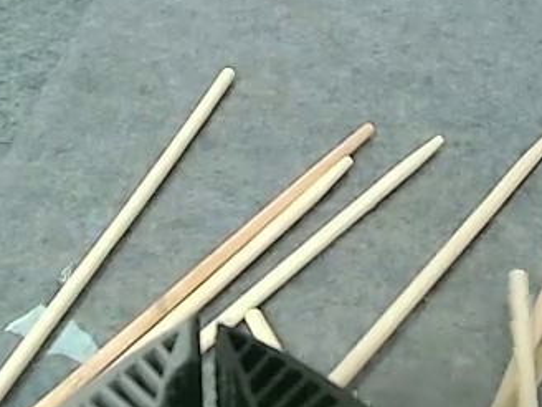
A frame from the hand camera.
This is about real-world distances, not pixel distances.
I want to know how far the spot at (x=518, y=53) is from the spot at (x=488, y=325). 12.7 centimetres
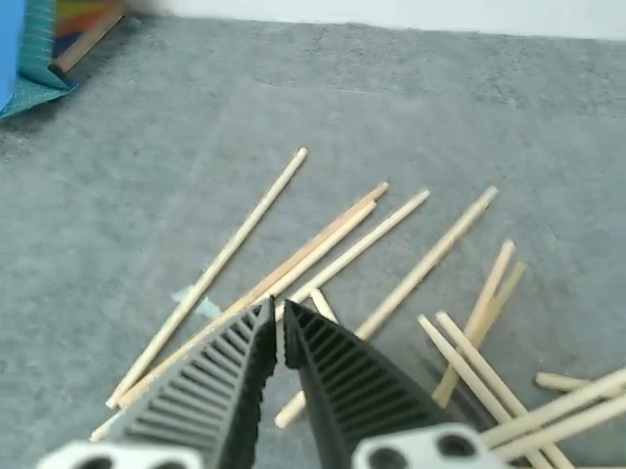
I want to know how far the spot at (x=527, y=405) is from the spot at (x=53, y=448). 21.3 centimetres
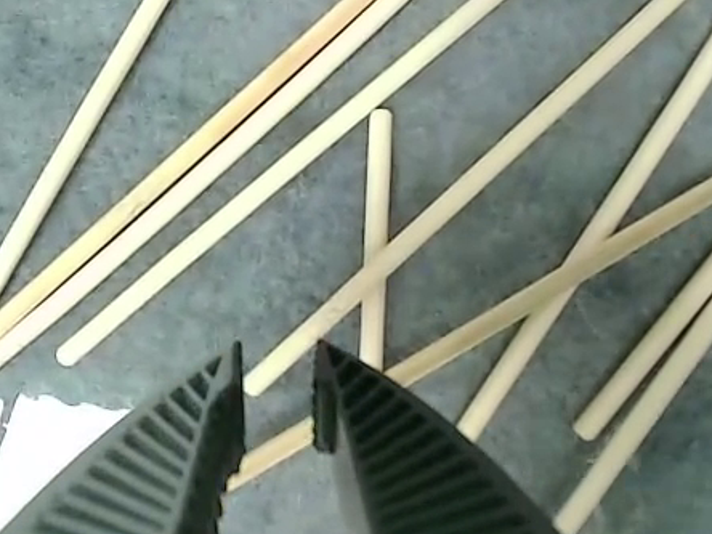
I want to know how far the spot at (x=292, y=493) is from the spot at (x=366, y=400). 7.9 centimetres
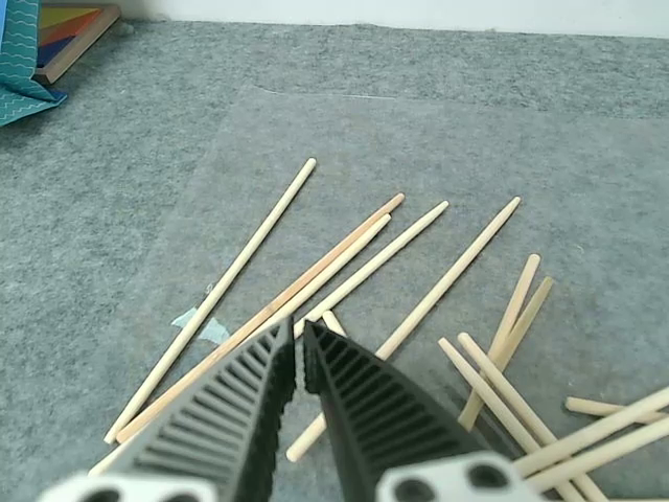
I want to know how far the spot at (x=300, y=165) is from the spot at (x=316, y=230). 5.6 centimetres
